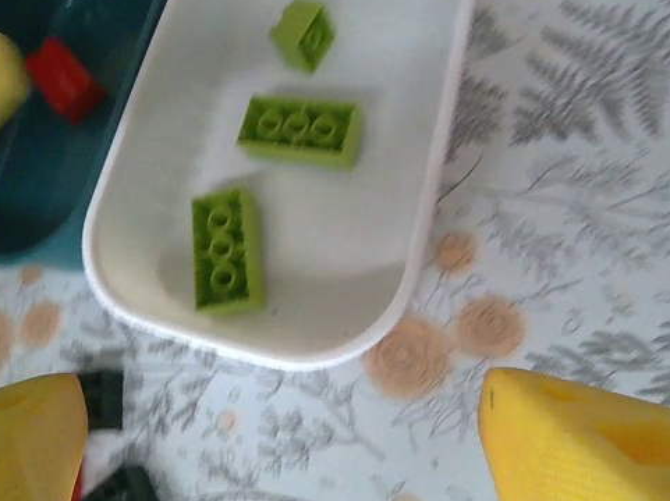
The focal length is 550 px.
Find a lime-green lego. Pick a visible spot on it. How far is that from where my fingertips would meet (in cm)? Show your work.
Where the fingertips would meet: at (282, 398), depth: about 9.3 cm
Lime-green lego: at (230, 283), depth: about 27.4 cm
Forward = object depth - fingertip depth = 27.4 - 9.3 = 18.1 cm
Right of the fingertips: about -2.4 cm
Down from the fingertips: about 1.1 cm
Total distance = sqrt(forward^2 + right^2 + down^2) = sqrt(18.1^2 + (-2.4)^2 + 1.1^2) = 18.3 cm
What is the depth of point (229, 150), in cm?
33.0
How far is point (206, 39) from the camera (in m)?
0.331
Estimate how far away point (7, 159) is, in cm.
39.3
